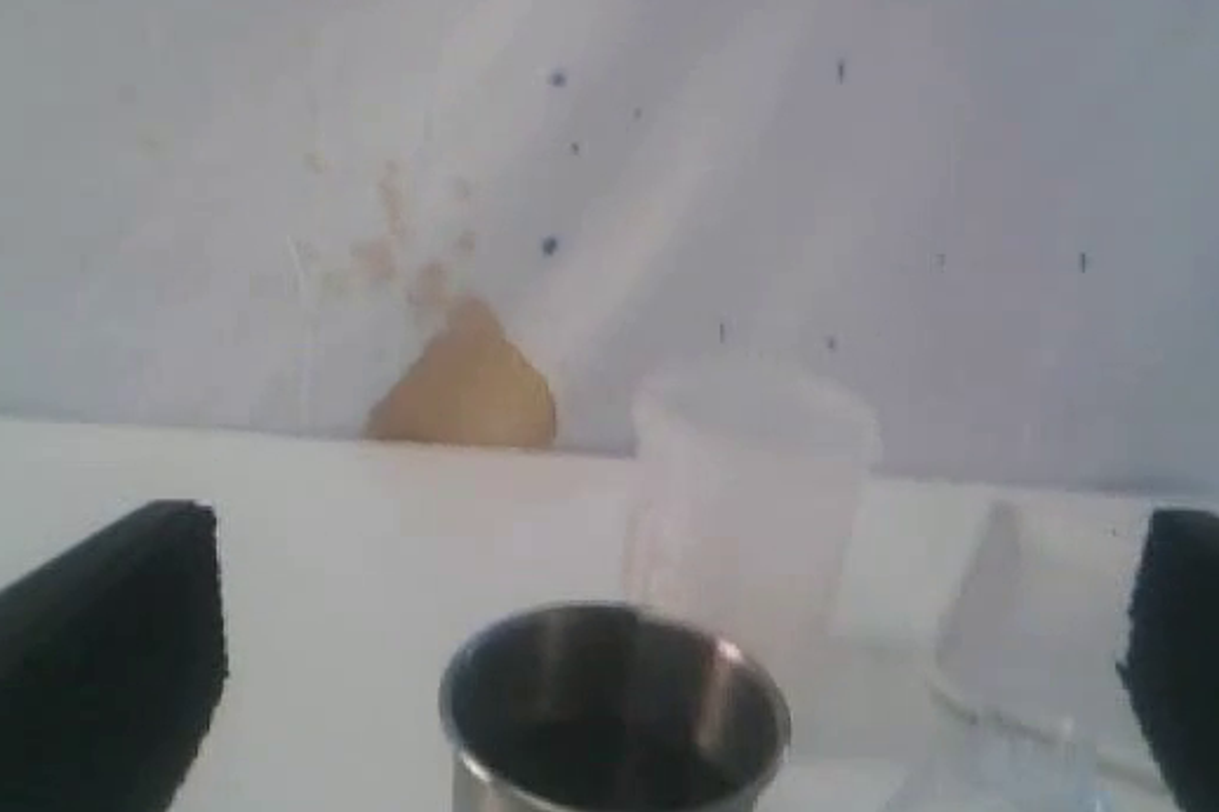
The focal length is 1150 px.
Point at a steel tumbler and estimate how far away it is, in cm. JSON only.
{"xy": [613, 747], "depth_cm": 32.6}
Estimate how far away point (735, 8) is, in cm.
63.2
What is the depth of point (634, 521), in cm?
48.3
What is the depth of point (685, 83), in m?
0.640
